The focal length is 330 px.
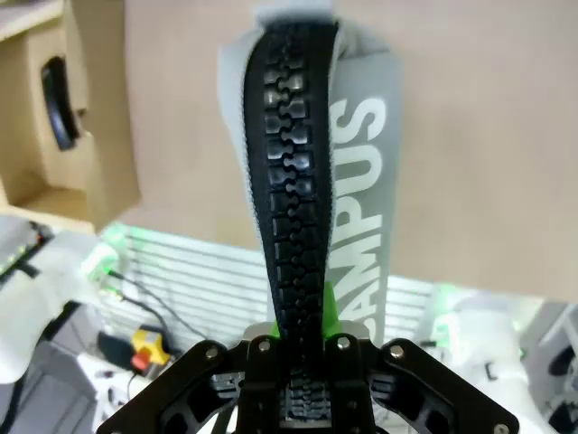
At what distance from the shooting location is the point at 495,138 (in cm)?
26.2

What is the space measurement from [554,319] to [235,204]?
5.580ft

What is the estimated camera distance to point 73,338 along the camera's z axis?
252.4 centimetres

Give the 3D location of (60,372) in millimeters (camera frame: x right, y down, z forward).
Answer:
(-2720, 1764, 2967)

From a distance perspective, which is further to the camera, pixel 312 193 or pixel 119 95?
pixel 119 95

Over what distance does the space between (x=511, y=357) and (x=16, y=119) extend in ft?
2.596

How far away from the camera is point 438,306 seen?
521 mm

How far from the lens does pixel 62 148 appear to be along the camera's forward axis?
0.307 metres

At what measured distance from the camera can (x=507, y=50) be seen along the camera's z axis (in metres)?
0.218

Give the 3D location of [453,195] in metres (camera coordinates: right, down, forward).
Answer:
(0.164, -0.028, 0.300)

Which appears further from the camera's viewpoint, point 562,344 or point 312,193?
point 562,344

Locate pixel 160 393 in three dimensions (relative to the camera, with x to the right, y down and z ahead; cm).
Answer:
(-4.0, 5.2, 8.7)

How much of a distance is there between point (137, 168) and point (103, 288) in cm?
38.5

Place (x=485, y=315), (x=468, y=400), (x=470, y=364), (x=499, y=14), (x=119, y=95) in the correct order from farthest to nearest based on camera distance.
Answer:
1. (x=485, y=315)
2. (x=470, y=364)
3. (x=119, y=95)
4. (x=499, y=14)
5. (x=468, y=400)

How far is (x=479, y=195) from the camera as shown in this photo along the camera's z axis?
29.3 centimetres

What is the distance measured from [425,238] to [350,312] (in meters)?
0.198

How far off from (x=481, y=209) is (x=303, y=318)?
27.6 centimetres

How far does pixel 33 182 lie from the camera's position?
370 millimetres

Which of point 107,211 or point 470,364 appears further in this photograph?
point 470,364

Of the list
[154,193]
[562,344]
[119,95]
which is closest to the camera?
[119,95]

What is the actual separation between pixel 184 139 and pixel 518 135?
0.338 metres

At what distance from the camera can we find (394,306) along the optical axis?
555mm

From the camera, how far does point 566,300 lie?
0.326m
